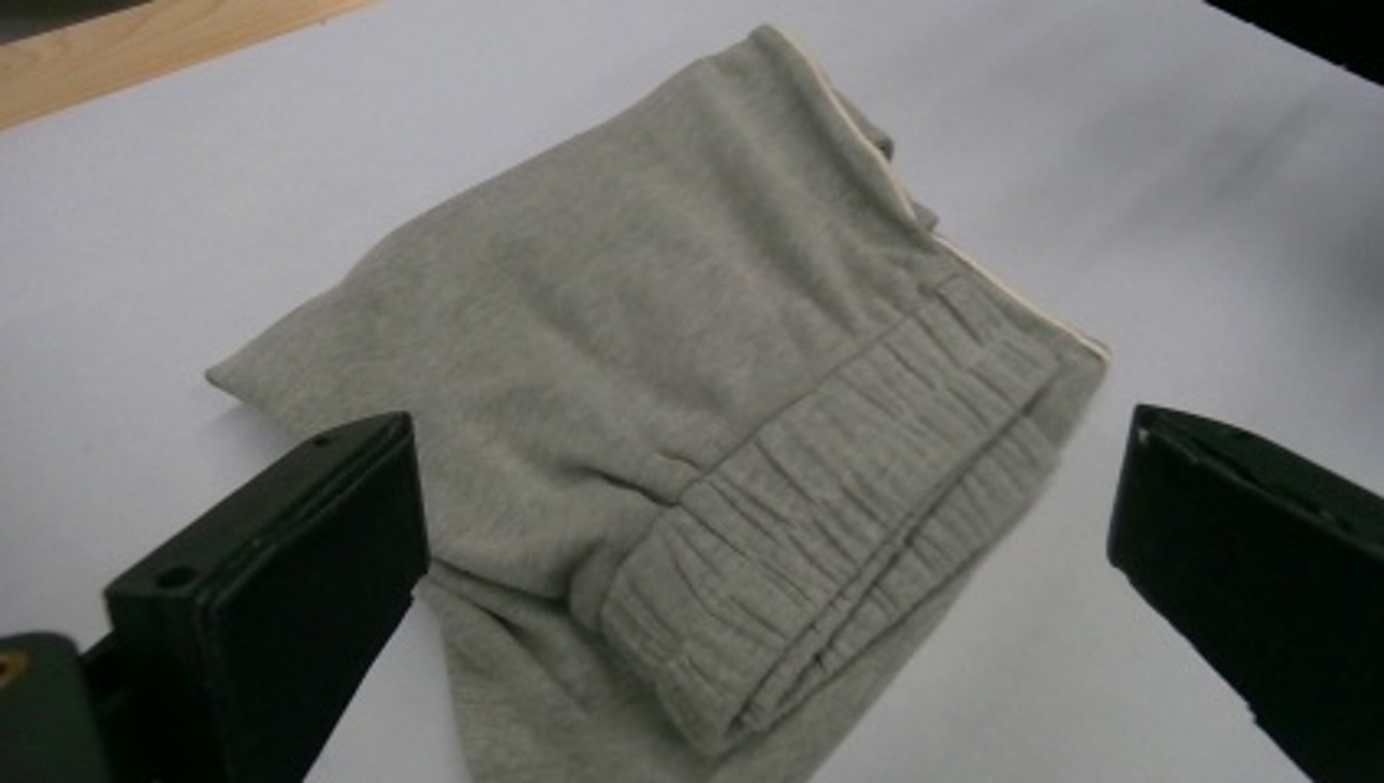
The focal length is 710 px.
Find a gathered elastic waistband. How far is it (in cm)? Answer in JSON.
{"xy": [817, 539], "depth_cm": 17.5}
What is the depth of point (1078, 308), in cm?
26.8
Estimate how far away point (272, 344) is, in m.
0.21
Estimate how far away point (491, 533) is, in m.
0.17
